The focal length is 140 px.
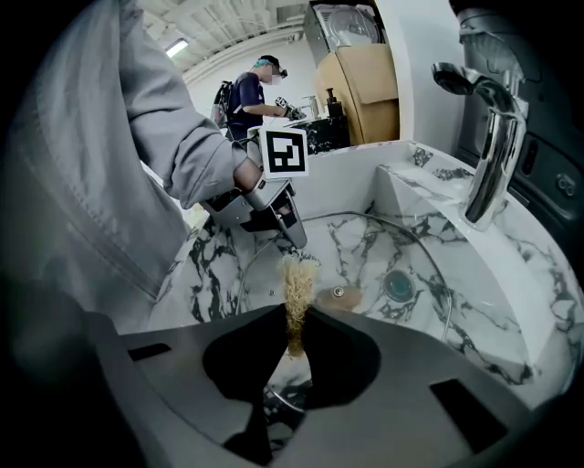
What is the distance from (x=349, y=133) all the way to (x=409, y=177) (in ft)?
1.814

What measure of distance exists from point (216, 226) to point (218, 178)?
0.095m

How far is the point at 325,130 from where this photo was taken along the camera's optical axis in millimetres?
550

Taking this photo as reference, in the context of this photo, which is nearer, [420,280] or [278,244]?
[420,280]

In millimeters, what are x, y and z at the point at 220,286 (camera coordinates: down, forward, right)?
(72, 179, -109)

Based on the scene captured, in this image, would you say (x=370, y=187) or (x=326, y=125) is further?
(x=326, y=125)

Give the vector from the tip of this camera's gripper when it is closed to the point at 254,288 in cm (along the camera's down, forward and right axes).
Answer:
(5.2, 15.9, -7.8)

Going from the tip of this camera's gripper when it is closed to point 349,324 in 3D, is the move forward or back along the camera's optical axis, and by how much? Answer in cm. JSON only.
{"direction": "back", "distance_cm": 4.1}

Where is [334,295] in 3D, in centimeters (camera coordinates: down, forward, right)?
(10.3, 22.6, 6.8)

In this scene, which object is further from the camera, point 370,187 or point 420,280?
point 370,187

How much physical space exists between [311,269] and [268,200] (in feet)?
0.338

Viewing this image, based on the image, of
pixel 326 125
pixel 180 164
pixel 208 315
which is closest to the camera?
pixel 180 164

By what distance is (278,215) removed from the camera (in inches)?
8.15

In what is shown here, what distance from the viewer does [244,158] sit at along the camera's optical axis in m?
0.153

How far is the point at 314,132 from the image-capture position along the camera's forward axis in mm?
555

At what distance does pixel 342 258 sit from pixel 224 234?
232 mm

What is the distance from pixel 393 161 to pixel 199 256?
394 millimetres

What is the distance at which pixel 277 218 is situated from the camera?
0.207 m

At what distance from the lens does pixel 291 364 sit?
6.47 inches

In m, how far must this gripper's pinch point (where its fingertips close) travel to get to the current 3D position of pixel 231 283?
0.141

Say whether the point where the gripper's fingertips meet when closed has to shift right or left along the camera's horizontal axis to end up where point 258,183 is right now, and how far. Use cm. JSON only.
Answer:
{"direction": "left", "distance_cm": 3.7}

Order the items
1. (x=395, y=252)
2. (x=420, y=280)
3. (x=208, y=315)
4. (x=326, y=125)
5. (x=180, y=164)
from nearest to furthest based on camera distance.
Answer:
1. (x=180, y=164)
2. (x=208, y=315)
3. (x=420, y=280)
4. (x=395, y=252)
5. (x=326, y=125)

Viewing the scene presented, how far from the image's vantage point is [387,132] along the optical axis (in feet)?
1.613

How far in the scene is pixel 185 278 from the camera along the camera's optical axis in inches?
5.02

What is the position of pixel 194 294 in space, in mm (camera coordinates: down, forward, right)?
(67, 133, -117)

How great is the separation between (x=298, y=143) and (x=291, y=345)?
21.4cm

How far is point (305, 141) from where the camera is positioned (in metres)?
0.159
